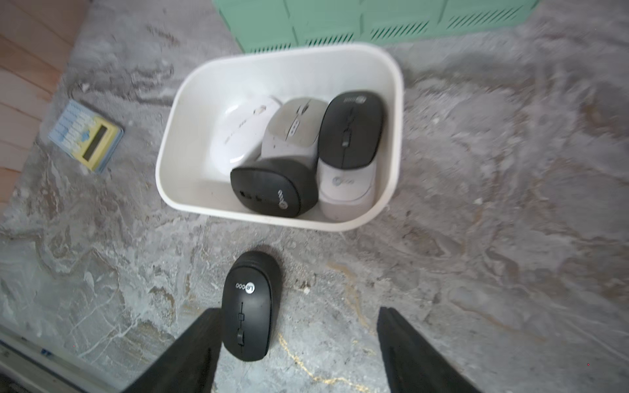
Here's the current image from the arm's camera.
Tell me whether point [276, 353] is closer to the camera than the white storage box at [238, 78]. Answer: Yes.
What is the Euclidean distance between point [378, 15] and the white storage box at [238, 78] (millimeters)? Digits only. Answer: 176
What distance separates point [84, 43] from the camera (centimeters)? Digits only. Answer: 48.6
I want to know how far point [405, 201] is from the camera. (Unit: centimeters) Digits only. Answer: 22.2
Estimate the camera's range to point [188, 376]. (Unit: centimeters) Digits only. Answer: 7.0
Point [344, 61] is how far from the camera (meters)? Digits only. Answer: 0.228
